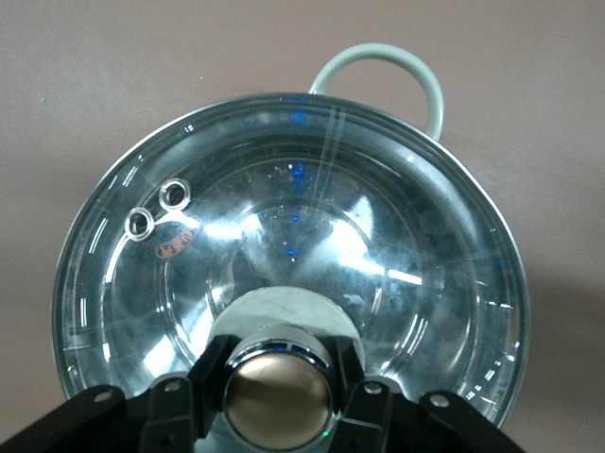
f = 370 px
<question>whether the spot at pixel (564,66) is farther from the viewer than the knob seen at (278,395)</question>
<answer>Yes</answer>
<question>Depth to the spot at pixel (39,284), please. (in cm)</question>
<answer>It's about 32.2 cm away.</answer>
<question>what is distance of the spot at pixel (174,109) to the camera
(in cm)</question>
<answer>Approximately 30.2 cm.</answer>
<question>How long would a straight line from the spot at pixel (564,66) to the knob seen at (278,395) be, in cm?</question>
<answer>Somewhere around 33.8 cm.</answer>
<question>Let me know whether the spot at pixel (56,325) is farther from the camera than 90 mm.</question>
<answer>Yes</answer>
